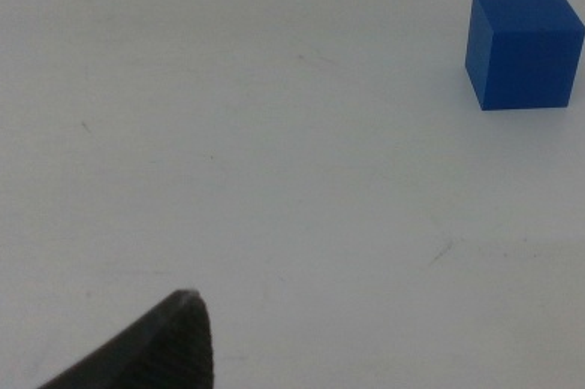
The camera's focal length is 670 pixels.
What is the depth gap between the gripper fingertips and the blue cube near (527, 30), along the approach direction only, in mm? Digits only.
254
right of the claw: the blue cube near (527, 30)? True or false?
True.
